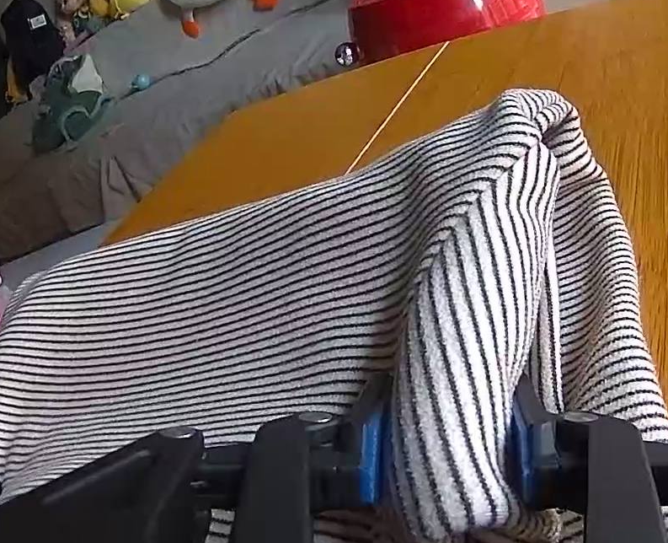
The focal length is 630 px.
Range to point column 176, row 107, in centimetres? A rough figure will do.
approximately 148 cm
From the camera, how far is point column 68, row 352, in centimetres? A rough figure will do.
approximately 24 cm
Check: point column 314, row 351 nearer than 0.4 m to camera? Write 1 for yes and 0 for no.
1
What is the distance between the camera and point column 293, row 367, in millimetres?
approximately 172 mm
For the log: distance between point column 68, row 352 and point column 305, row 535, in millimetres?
approximately 201 mm
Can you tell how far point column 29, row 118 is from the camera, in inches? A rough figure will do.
approximately 94 in
